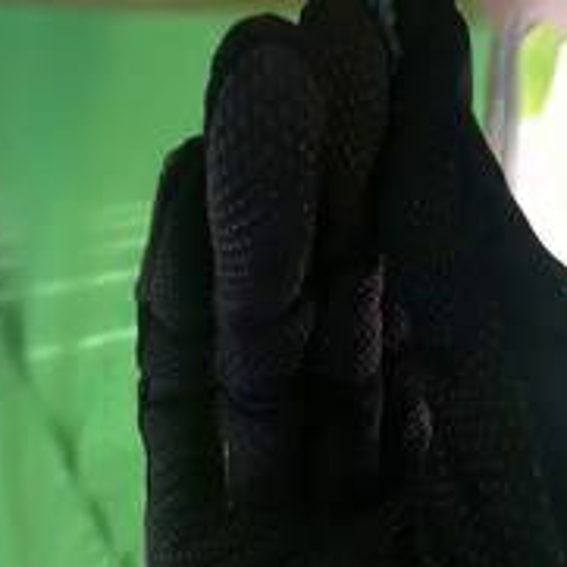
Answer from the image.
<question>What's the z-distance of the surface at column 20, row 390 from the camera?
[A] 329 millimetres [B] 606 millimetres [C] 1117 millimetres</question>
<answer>[C]</answer>
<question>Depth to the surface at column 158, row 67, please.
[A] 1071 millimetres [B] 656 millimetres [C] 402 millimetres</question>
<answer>[A]</answer>
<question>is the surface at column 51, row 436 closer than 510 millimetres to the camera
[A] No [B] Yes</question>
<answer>[A]</answer>
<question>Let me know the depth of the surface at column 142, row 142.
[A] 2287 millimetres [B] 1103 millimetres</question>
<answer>[B]</answer>
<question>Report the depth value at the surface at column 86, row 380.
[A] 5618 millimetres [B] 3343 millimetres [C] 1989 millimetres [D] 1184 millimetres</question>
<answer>[D]</answer>
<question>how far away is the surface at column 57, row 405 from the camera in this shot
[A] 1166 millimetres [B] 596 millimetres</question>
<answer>[A]</answer>
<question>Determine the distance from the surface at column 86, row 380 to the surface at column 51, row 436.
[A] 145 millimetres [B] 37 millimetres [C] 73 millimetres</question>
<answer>[A]</answer>
